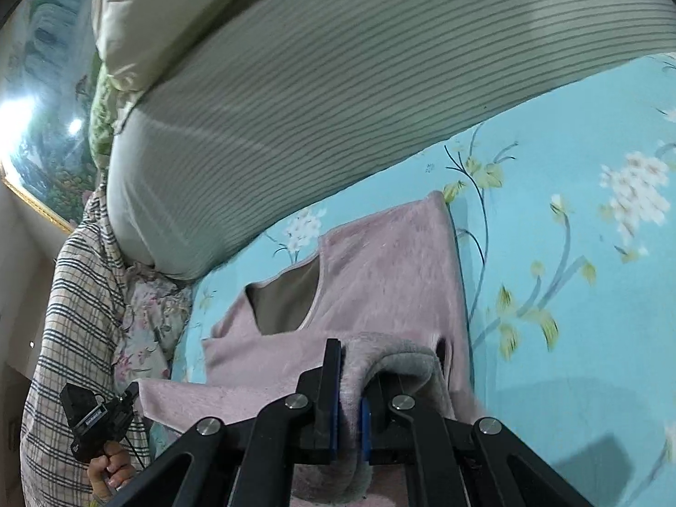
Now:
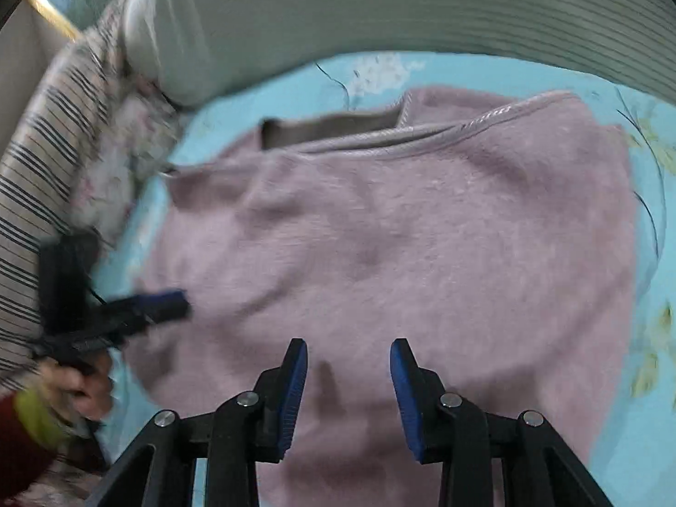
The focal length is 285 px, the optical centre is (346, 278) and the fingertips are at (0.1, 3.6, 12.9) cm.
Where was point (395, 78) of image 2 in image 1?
[313, 228]
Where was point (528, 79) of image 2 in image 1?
[387, 186]
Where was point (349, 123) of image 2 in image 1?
[297, 271]
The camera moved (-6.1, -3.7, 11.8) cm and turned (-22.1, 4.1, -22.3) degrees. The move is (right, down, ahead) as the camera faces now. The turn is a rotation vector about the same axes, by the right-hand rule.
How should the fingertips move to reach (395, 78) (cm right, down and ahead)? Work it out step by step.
Match in image 1: (313, 228)
Lens distortion: too large to triangulate
Depth by eye ≈ 22.1 cm
Right of the camera ≈ 4.7 cm
Down from the camera ≈ -19.1 cm
Offset = (right, down, depth) - fingertips = (4.7, -19.1, 22.1) - (0.1, 3.6, 12.9) = (4.6, -22.7, 9.2) cm
Would the fingertips close on that exact spot? no
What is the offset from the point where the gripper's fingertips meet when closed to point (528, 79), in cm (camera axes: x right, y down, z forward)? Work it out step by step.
Match in image 1: (387, 186)
Lens distortion: too large to triangulate
Depth by eye ≈ 15.3 cm
Right of the camera ≈ 14.9 cm
Down from the camera ≈ -16.2 cm
Offset = (right, down, depth) - fingertips = (14.9, -16.2, 15.3) - (0.1, 3.6, 12.9) = (14.8, -19.8, 2.4) cm
Would the fingertips close on that exact spot? no
